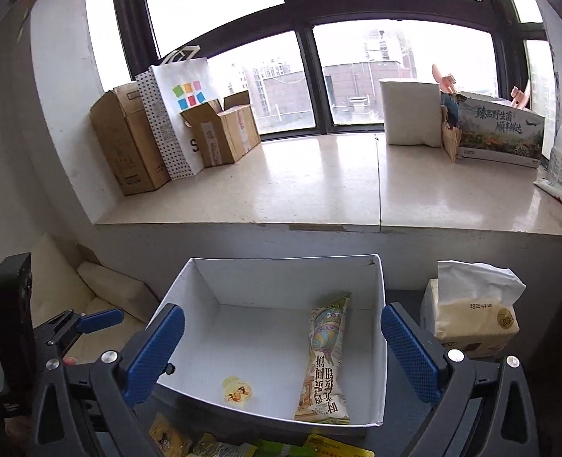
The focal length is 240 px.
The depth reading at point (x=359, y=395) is 23.9cm.
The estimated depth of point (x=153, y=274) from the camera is 67.8cm.
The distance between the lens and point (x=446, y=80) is 46.5cm.
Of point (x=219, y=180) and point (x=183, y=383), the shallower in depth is point (x=183, y=383).
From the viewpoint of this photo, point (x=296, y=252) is 39.8cm away.
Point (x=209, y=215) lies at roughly 45.9cm from the camera.
